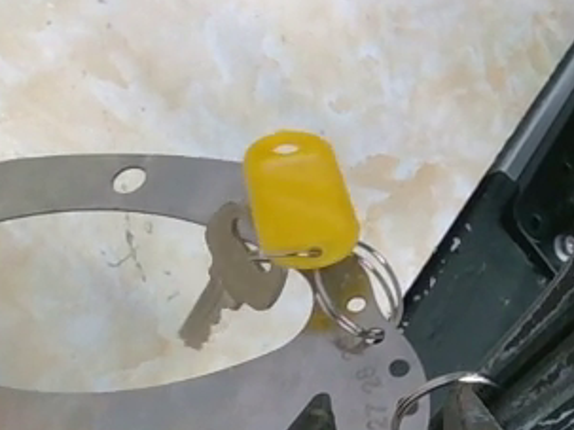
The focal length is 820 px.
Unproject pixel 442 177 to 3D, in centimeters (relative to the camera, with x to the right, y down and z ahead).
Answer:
(6.9, -1.7, 36.1)

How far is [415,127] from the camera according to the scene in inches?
14.15

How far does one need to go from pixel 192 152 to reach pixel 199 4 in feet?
0.186

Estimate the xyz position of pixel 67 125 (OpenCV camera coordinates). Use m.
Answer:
(-0.069, -0.027, 0.275)

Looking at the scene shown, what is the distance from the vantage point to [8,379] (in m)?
0.245

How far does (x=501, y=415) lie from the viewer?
0.144m

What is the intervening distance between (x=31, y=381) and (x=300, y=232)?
0.384 feet

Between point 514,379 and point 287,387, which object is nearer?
point 514,379

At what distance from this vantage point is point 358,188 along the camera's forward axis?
0.334m

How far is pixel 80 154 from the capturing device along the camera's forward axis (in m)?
0.265

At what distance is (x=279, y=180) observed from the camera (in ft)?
0.588

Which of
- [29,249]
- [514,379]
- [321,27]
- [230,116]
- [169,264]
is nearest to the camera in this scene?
[514,379]

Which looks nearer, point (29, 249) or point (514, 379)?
point (514, 379)

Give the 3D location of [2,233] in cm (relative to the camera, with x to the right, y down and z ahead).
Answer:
(-8.3, 0.6, 25.6)

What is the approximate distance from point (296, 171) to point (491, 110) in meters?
0.235

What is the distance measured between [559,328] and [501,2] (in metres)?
0.303

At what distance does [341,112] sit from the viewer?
33.8cm

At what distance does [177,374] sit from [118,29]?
0.387ft

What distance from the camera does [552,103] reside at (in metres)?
0.413

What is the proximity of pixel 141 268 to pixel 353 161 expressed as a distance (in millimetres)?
103

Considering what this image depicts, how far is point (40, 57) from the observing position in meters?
0.276

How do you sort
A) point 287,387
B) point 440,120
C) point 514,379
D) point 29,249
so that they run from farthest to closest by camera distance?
point 440,120
point 29,249
point 287,387
point 514,379

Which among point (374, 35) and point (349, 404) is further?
point (374, 35)
